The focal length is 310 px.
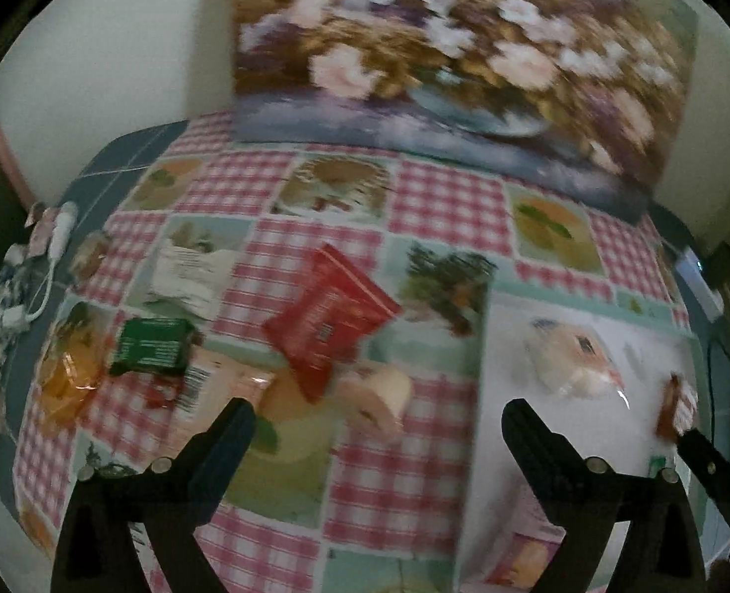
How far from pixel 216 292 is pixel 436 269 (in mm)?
188

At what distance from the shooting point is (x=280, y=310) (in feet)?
0.761

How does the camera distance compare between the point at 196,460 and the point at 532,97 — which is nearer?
the point at 196,460

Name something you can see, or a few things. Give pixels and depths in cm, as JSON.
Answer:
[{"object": "pink barcode packet", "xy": [219, 387], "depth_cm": 17.1}, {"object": "white sheet", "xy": [501, 363], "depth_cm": 20.5}, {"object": "checked tablecloth", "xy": [403, 481], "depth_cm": 16.8}, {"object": "green packet", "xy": [152, 347], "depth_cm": 18.6}, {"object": "wrapped pale roll", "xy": [383, 402], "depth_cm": 15.7}, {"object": "red packet", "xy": [328, 317], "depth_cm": 17.6}]

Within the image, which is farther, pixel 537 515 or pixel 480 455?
pixel 480 455

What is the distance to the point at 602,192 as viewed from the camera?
0.298m

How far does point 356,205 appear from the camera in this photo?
29.0 centimetres

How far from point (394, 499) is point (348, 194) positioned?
27.4 centimetres

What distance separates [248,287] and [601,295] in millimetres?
337

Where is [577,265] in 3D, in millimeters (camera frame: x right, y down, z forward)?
(221, -36, 261)

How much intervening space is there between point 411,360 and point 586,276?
21.2cm

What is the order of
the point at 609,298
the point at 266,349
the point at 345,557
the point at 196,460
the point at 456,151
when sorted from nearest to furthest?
1. the point at 196,460
2. the point at 345,557
3. the point at 266,349
4. the point at 609,298
5. the point at 456,151

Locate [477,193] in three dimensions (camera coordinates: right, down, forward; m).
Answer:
(0.123, -0.116, 0.308)

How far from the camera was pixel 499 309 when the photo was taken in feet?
0.733

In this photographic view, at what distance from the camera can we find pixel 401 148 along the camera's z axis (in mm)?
340

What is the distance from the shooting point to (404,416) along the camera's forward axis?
0.191m

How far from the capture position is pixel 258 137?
0.358m

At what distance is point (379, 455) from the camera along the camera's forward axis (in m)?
0.177
